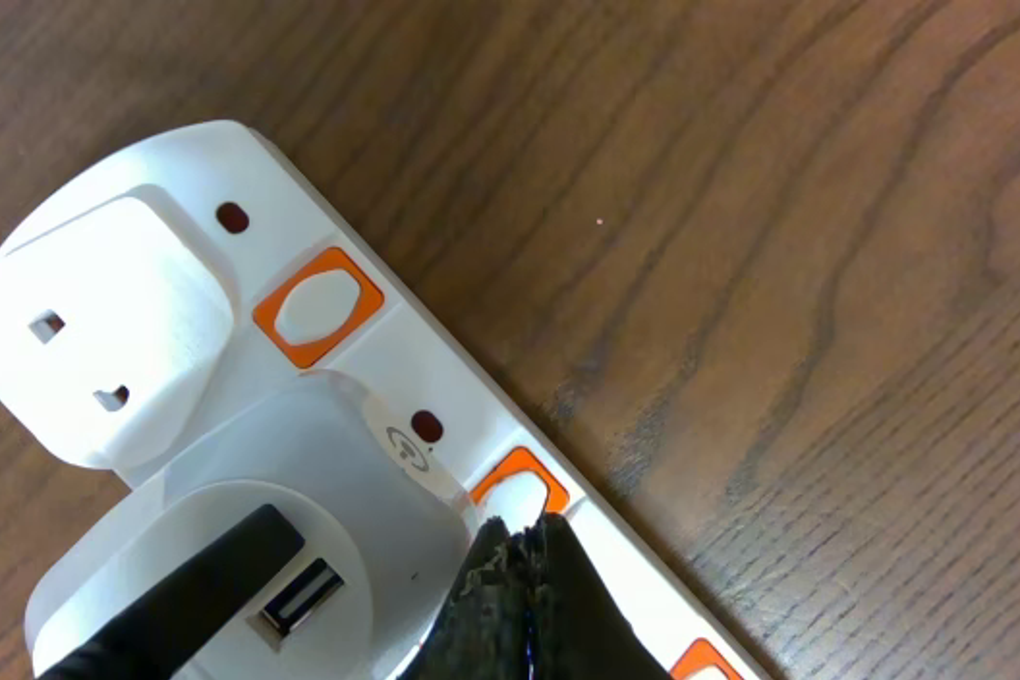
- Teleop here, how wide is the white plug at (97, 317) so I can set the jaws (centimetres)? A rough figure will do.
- Just about 5 cm.
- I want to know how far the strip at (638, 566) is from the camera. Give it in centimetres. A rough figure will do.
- About 13 cm.
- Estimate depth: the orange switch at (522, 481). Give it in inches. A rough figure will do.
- Roughly 5 in.
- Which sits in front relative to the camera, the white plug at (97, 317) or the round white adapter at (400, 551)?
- The closer one is the round white adapter.
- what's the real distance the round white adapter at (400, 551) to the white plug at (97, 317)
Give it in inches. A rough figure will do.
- 3 in
